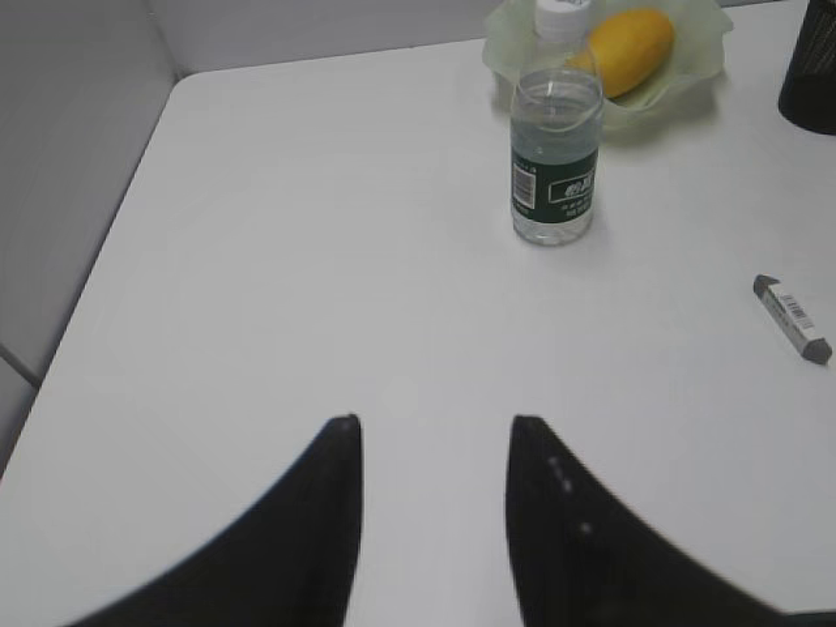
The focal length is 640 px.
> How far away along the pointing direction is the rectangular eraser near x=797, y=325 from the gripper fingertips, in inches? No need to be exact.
about 10 in
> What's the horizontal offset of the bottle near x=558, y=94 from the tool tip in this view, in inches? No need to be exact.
right by 3 in
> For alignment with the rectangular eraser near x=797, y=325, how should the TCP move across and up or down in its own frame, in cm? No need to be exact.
right by 22 cm, down by 8 cm
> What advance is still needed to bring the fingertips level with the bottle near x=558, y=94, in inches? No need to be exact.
about 12 in
